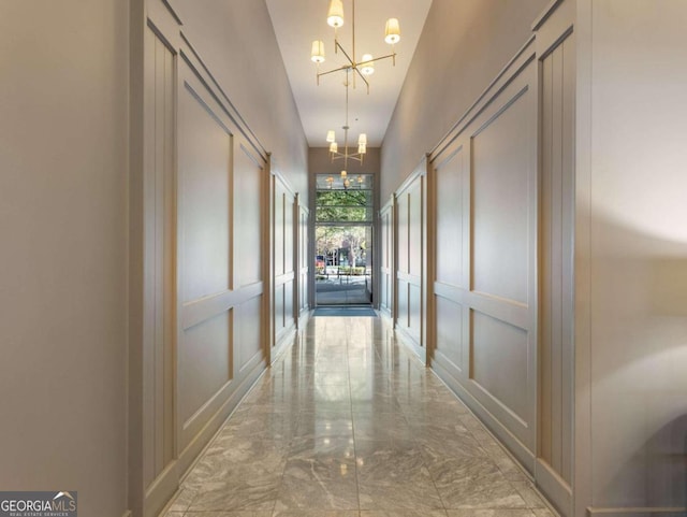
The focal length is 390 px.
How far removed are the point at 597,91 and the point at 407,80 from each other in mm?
5184

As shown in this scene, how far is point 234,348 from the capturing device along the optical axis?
3438mm

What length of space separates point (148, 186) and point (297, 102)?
21.3ft

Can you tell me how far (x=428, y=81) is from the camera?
4.95 meters

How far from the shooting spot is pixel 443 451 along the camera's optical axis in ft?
8.59

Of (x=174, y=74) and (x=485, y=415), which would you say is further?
(x=485, y=415)

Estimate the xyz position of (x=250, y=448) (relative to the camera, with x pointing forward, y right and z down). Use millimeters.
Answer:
(2645, -627, 1282)

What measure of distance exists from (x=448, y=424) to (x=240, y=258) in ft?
7.48

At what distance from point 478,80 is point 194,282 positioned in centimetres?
268

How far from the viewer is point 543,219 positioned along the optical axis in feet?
7.04

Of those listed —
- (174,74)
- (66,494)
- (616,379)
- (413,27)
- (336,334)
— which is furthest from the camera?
(336,334)

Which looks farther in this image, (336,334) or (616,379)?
(336,334)

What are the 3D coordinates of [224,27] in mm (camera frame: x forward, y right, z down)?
(3084, -933, -1816)

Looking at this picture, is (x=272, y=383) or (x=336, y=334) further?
(x=336, y=334)

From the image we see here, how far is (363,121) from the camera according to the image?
8.82 meters

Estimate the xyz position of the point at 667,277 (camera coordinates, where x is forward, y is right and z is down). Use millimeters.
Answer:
(1821, 1504, 90)

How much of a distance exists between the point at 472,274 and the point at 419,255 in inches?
83.0

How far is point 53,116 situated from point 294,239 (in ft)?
20.7

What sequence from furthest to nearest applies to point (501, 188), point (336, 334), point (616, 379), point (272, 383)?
1. point (336, 334)
2. point (272, 383)
3. point (501, 188)
4. point (616, 379)

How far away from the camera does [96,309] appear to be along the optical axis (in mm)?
1525

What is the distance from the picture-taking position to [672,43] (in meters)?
1.82

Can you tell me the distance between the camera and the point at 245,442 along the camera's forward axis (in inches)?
108

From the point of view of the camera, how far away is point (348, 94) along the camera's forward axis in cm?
729
